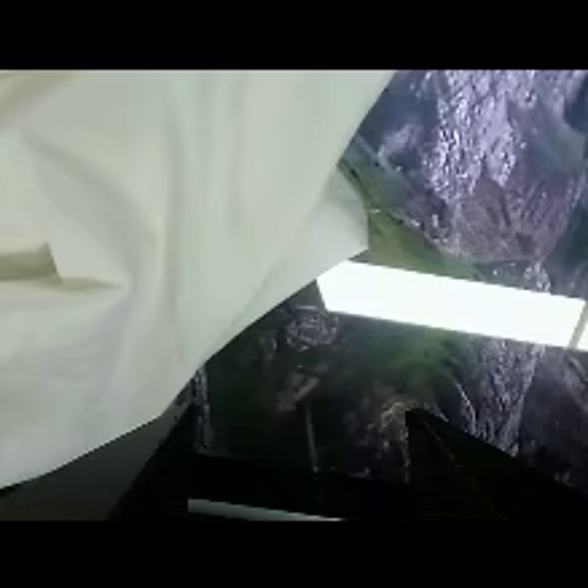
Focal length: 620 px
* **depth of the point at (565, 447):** 412 mm
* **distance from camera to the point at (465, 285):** 361 mm
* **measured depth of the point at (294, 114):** 308 mm
